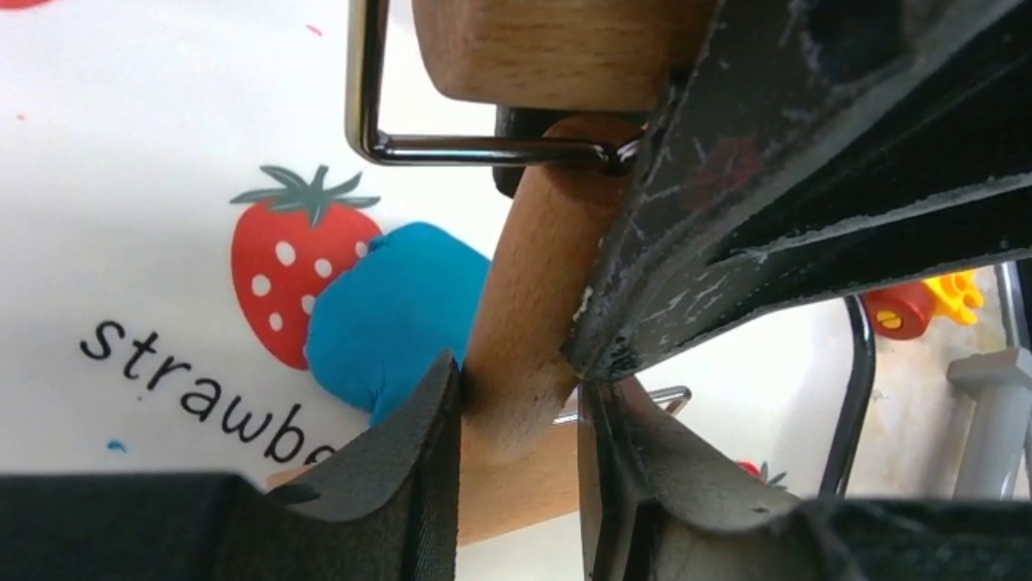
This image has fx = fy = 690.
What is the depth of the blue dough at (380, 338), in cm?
21.7
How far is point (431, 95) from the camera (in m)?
0.247
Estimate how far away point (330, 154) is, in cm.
22.7
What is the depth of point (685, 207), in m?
0.067
